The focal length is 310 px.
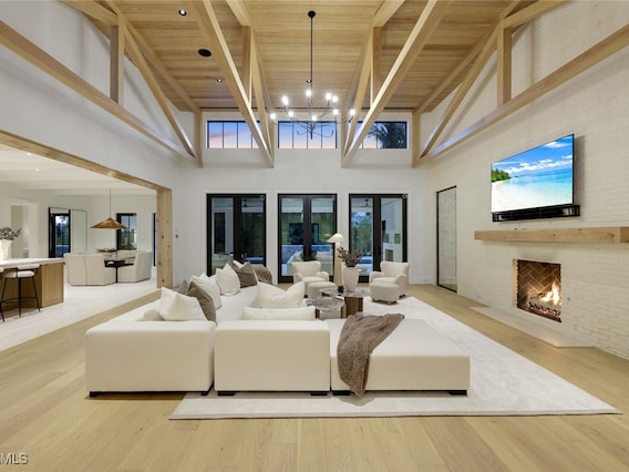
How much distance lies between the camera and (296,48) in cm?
527

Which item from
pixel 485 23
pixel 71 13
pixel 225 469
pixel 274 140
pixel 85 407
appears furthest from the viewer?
pixel 274 140

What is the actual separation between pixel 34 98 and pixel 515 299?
718 cm

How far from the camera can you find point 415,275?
843cm

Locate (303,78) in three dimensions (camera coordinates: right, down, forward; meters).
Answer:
(-0.22, -3.15, 6.24)

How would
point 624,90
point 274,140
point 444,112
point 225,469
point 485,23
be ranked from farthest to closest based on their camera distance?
1. point 274,140
2. point 444,112
3. point 485,23
4. point 624,90
5. point 225,469

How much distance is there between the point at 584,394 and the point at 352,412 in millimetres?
1937

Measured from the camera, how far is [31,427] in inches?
84.1

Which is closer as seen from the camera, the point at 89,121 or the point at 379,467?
the point at 379,467

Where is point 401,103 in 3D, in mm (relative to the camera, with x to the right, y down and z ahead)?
(2124, -3250, 7745)

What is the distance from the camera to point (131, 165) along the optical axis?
19.1 ft

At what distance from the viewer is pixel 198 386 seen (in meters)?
2.55

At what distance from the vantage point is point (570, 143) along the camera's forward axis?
12.9 ft

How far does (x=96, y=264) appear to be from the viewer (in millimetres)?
7801

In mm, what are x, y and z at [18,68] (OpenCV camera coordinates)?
(-3210, -1817, 3293)

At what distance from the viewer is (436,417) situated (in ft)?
7.63

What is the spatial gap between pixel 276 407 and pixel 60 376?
85.4 inches

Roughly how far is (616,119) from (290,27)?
429 cm

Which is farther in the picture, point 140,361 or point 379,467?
point 140,361

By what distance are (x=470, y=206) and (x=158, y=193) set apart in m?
7.17

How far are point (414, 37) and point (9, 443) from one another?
4899mm

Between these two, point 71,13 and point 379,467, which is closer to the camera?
point 379,467

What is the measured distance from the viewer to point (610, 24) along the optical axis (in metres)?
3.42
